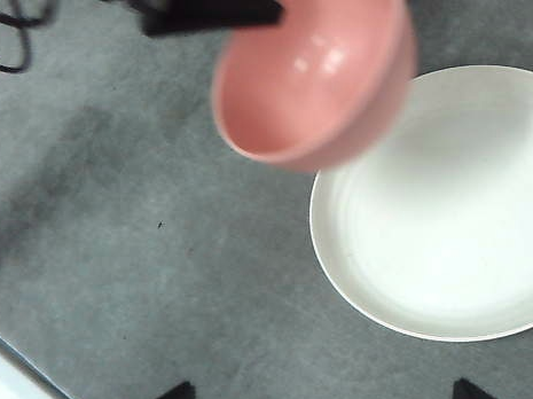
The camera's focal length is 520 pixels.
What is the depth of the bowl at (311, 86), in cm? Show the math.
Actual size ~ 12.0 cm
Edges: (213, 85), (407, 85)
Size in pixels = 407 - 213 = 194 px
Distance from the camera = focal length * actual size / size in pixels = 520 * 12.0 / 194 = 32.2 cm
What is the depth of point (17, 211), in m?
0.501
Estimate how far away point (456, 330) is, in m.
0.319
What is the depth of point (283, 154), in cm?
28.0
